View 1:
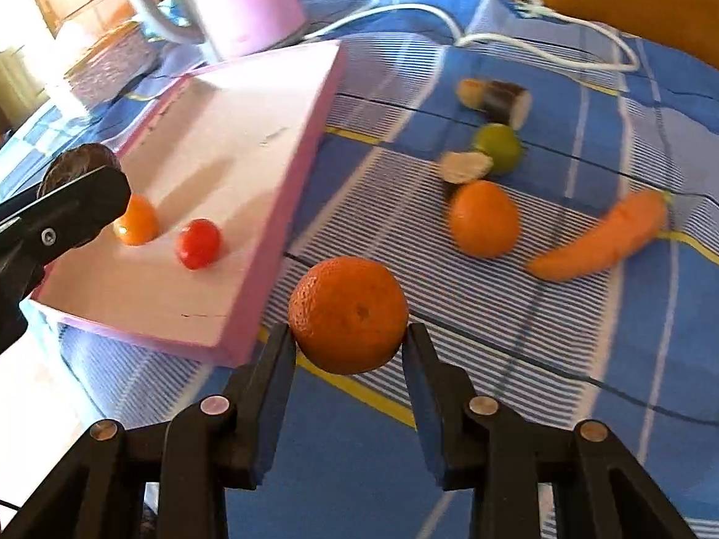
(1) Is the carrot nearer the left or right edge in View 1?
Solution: right
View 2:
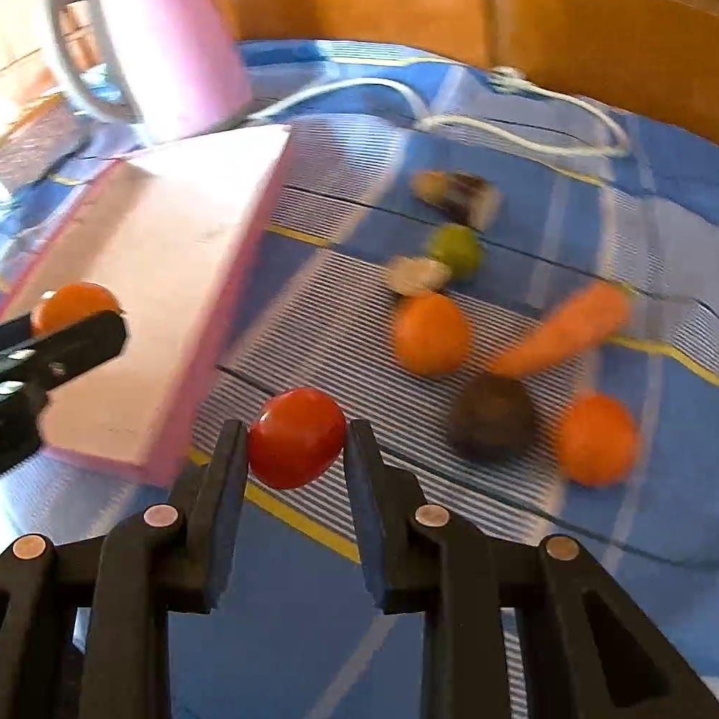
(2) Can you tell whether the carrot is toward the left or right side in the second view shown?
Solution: right
